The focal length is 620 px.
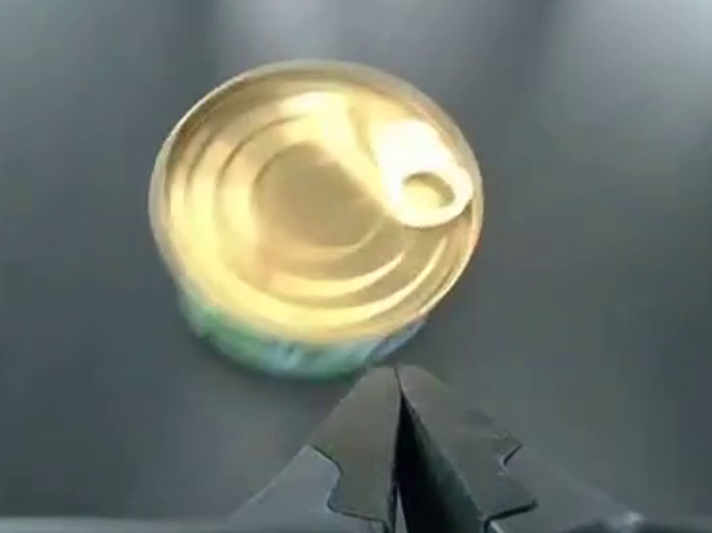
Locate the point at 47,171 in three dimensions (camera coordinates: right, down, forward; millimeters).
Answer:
(-98, -30, 196)

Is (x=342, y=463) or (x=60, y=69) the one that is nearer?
(x=342, y=463)

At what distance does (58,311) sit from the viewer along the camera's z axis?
0.178 meters

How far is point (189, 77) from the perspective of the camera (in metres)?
0.220

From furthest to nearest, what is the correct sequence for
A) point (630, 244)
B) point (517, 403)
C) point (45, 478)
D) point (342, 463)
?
point (630, 244)
point (517, 403)
point (45, 478)
point (342, 463)

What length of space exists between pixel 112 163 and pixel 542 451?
161 mm

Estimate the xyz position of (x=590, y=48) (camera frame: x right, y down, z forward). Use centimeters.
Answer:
(9.3, -8.7, 25.2)

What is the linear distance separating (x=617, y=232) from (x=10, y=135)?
0.206 m

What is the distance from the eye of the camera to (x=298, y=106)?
0.539ft

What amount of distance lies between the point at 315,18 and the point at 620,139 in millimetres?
123

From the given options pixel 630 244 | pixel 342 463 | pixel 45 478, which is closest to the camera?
pixel 342 463

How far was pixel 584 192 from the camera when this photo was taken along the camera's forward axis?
0.222 m

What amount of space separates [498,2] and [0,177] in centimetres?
19.7

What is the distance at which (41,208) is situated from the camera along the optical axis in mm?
191

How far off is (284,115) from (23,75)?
0.357ft

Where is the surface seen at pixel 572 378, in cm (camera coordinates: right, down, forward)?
(6.7, 3.5, 19.1)

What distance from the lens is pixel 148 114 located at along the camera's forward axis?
21.1 cm

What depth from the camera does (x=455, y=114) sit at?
22.9cm

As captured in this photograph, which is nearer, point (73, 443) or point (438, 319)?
point (73, 443)

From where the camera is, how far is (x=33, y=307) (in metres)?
0.177

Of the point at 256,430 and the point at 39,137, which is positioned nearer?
the point at 256,430

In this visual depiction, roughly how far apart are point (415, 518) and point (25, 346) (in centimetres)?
13.5

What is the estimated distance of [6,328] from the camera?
0.570 feet
